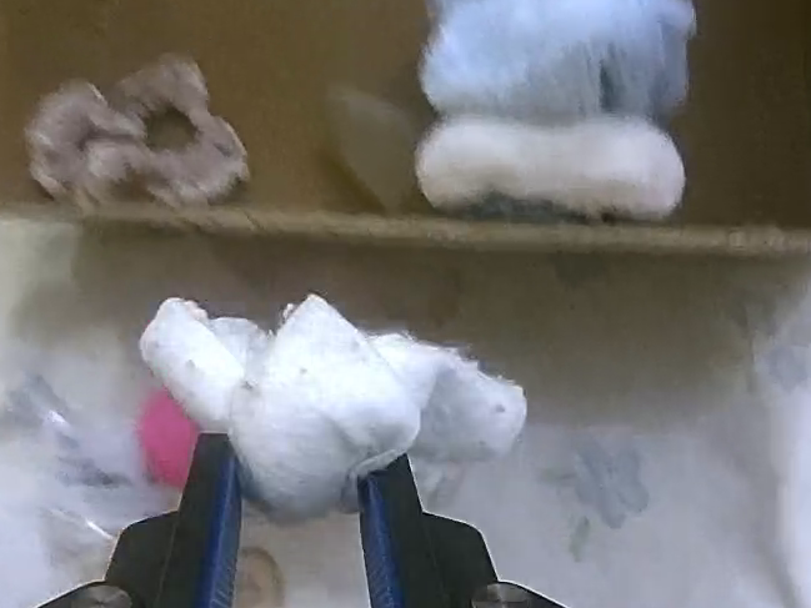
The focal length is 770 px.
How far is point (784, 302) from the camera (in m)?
0.191
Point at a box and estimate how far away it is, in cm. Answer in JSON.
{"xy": [434, 232], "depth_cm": 15.1}
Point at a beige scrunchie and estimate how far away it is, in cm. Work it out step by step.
Pixel: (134, 145)
Opposite edges: (30, 174), (224, 120)
Size in the image = sqrt((224 - 30)^2 + (174 - 120)^2) = 201 px
Real size ≈ 7.7 cm
Distance from the camera = focal length * real size / size in the image = 770 * 7.7 / 201 = 29.5 cm
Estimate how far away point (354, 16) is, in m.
0.262
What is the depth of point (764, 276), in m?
0.196
